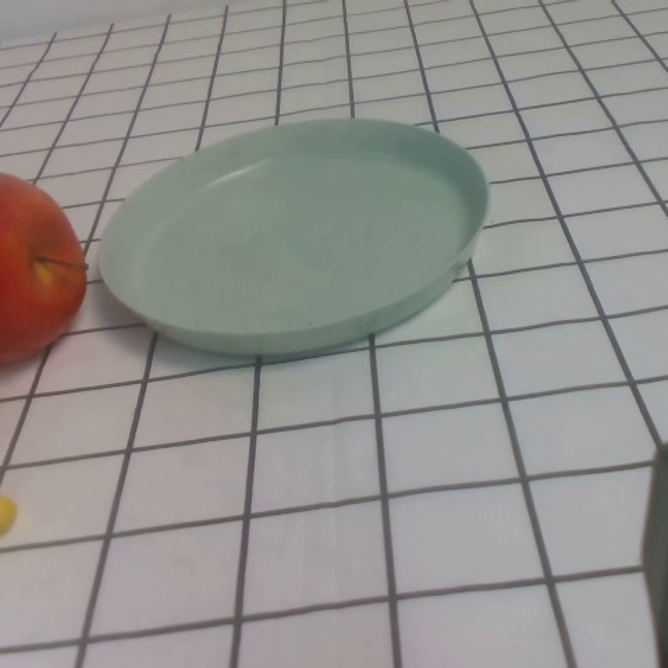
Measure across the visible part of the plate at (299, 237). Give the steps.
Actual size ≈ 18.6 cm
Edges: (103, 275), (488, 202)
Apparent size = sqrt((488 - 103)^2 + (275 - 202)^2) = 392 px
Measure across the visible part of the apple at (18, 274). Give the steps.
Actual size ≈ 7.8 cm
Edges: (18, 178), (18, 359)
Apparent size = 359 - 178 = 181 px
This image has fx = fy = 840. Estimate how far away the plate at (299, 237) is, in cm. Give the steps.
Depth = focal length * actual size / apparent size = 840 * 18.6 / 392 = 39.9 cm
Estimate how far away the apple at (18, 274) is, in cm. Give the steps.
Depth = focal length * actual size / apparent size = 840 * 7.8 / 181 = 36.2 cm
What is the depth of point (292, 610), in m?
0.276
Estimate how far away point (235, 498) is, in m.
0.312
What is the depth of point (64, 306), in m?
0.370
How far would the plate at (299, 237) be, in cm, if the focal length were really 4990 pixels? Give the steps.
Depth = focal length * actual size / apparent size = 4990 * 18.6 / 392 = 236.8 cm
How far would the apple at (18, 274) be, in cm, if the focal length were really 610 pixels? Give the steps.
Depth = focal length * actual size / apparent size = 610 * 7.8 / 181 = 26.3 cm
